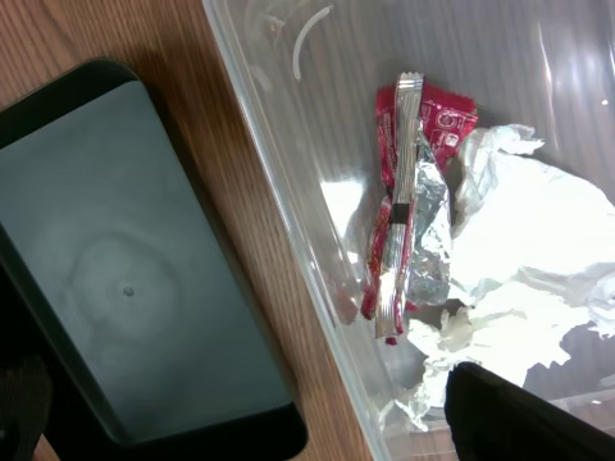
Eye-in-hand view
the red wrapper near (446, 109) lateral offset from jaws ... 95 millimeters right
the red wrapper near (446, 109) offset above or below gripper aim (wrist camera) ... 37 millimeters up
depth of the red wrapper near (446, 109) ... 199 millimeters
